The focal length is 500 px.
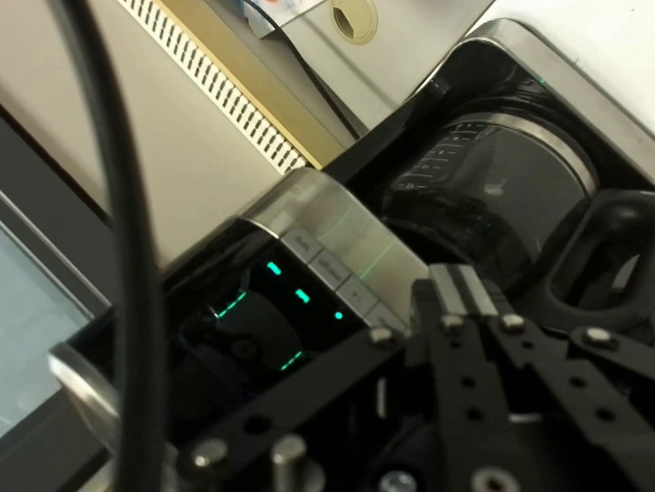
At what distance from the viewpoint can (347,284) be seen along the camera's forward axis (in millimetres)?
202

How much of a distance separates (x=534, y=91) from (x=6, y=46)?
0.551 metres

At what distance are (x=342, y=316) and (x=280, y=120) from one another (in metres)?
0.441

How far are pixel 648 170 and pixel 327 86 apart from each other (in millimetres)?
484

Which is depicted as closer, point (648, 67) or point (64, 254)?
point (648, 67)

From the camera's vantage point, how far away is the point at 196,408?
0.644ft

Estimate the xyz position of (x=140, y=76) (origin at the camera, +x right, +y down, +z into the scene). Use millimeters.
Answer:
(-244, -222, 676)

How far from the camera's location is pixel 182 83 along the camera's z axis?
669mm

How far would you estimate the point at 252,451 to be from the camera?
3.40 inches

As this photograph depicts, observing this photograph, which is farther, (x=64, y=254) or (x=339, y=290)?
(x=64, y=254)

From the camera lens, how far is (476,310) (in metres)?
0.137

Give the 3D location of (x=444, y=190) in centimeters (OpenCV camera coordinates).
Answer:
(7.1, -3.3, 29.8)

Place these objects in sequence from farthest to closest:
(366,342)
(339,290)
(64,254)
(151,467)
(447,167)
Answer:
(64,254)
(447,167)
(339,290)
(366,342)
(151,467)

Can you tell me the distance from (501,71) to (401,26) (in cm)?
27.3

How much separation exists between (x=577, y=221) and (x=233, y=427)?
0.873 feet

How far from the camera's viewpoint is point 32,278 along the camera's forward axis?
2.021 ft

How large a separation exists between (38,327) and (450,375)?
628 mm

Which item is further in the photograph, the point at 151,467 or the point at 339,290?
the point at 339,290

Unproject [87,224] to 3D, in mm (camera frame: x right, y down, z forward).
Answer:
(-255, -23, 554)

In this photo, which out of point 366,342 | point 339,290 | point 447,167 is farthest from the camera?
point 447,167

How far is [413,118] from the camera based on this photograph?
0.367 m

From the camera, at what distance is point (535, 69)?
0.332 meters

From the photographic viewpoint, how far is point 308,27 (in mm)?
675
